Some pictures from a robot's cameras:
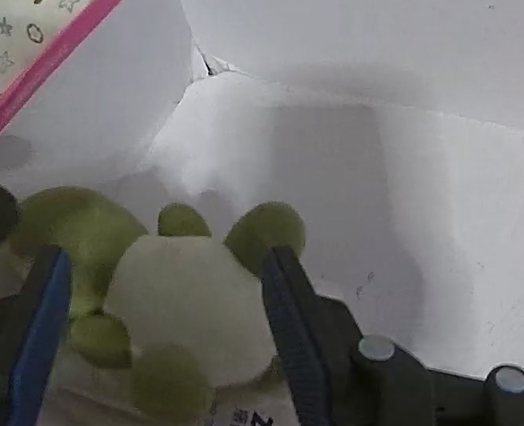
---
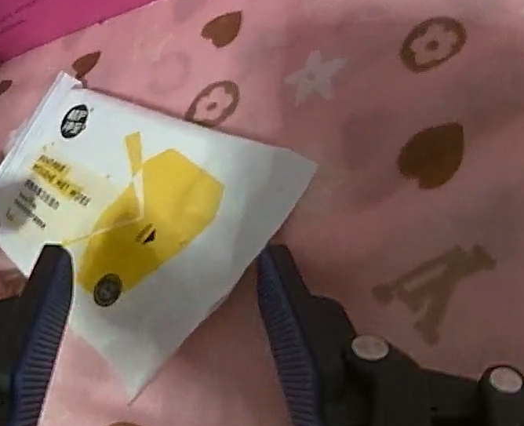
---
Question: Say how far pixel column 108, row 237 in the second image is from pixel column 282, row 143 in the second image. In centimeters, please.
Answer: 6.2

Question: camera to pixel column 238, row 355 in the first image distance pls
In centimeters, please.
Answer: 16.1

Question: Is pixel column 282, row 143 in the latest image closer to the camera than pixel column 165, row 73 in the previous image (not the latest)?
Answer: yes

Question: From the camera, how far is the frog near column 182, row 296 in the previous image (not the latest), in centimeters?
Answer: 16.5

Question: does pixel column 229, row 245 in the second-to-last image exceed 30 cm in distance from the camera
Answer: no

